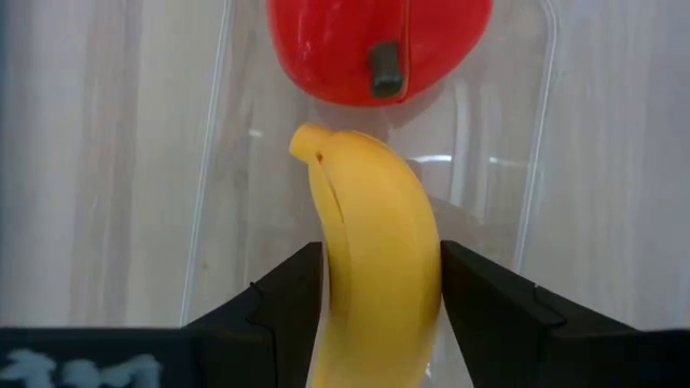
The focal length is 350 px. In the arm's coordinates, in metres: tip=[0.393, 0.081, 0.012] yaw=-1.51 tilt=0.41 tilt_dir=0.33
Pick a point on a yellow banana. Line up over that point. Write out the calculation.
Yellow banana: pixel (376, 205)
Where the gripper would land: (380, 256)
Offset right in the picture ≈ -0.001 m
Offset up in the picture ≈ 0.016 m
Picture right, in the arm's axes = (cos(yaw), sin(yaw)) = (cos(-1.51), sin(-1.51)) = (0.061, -0.998)
Picture up, in the arm's axes = (-sin(yaw), cos(yaw)) = (0.998, 0.061)
Move = offset right × picture right + offset up × picture up = -0.001 × (0.061, -0.998) + 0.016 × (0.998, 0.061) = (0.016, 0.002) m
New position = tip + move = (0.393, 0.081) + (0.016, 0.002) = (0.409, 0.083) m
Distance to move = √(0.016² + 0.002²) = 0.016 m
Already lined up (within 0.02 m)? 0.016 < 0.02, so yes
